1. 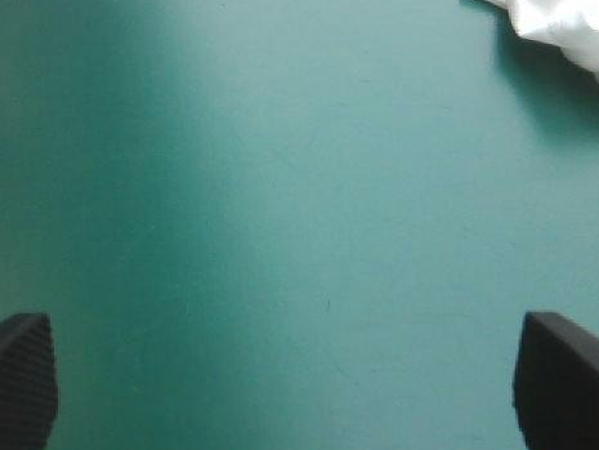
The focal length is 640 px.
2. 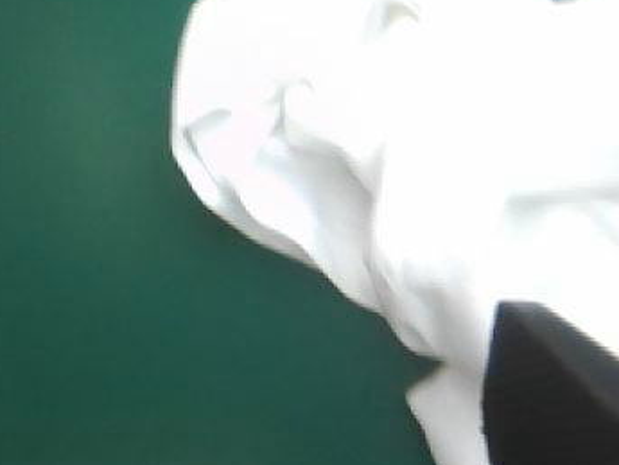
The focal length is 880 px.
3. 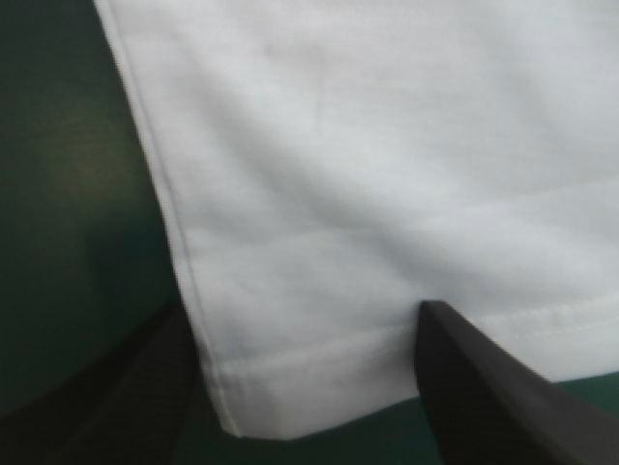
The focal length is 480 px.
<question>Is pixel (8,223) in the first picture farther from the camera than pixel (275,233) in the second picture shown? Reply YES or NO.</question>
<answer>NO</answer>
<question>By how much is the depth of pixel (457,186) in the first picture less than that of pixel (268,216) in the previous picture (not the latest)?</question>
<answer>63 millimetres</answer>
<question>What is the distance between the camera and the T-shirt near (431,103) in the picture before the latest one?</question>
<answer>approximately 371 millimetres</answer>
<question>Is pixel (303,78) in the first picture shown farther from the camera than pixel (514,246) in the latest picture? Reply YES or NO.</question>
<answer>YES</answer>
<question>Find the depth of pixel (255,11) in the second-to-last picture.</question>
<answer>approximately 388 millimetres</answer>
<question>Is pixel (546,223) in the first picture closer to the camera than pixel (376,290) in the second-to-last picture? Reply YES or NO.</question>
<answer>YES</answer>
